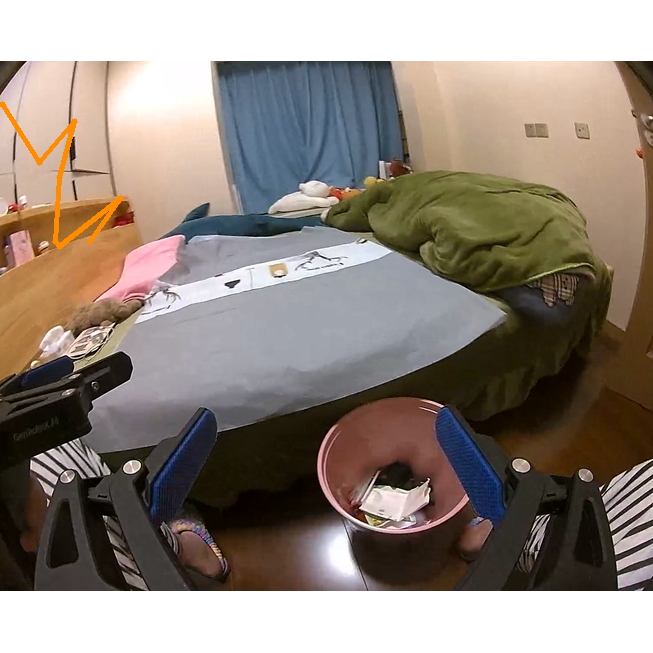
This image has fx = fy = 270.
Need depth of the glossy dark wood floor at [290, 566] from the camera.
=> about 403 millimetres
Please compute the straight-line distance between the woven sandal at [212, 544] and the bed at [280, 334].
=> about 526 millimetres
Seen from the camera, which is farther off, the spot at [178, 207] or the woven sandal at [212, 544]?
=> the spot at [178, 207]
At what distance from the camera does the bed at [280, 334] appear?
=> about 517 millimetres
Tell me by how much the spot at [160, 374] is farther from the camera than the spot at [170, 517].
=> about 385 millimetres
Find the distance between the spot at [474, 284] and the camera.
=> about 520 millimetres
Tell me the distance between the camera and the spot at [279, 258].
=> about 1071 millimetres
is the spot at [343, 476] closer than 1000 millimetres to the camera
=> yes
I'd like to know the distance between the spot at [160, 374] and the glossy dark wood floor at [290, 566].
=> about 489 millimetres
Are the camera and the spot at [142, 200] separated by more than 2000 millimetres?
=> no
